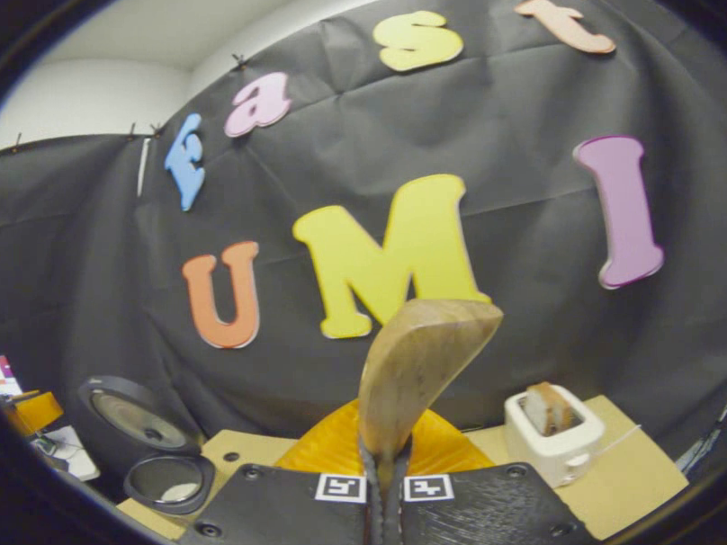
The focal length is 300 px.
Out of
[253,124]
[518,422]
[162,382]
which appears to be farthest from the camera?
[162,382]

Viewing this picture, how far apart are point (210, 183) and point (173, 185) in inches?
8.85

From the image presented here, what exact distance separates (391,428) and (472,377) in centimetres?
49.0

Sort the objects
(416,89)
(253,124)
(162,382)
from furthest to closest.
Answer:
(162,382) > (253,124) > (416,89)

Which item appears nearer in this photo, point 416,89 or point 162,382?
point 416,89

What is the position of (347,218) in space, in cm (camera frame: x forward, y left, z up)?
(56.8, 3.0, 11.9)

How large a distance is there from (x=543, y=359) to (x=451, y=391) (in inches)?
7.72

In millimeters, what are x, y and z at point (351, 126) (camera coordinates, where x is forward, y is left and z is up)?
(568, 29, 358)

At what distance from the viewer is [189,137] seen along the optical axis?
79.0 centimetres

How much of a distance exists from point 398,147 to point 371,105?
0.484 ft

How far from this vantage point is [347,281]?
580mm

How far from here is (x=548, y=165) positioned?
419mm

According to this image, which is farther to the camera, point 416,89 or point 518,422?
point 416,89

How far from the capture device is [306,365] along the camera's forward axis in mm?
644

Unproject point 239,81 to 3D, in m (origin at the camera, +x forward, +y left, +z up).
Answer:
(0.705, 0.406, 0.709)

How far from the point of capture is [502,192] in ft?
1.498

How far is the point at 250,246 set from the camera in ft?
2.254

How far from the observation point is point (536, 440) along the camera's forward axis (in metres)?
0.332

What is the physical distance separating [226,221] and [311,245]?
29.4cm

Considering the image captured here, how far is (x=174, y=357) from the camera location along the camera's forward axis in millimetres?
875

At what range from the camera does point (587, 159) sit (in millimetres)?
362

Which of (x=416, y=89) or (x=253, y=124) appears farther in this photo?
(x=253, y=124)

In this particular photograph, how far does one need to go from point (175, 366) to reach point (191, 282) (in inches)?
15.90
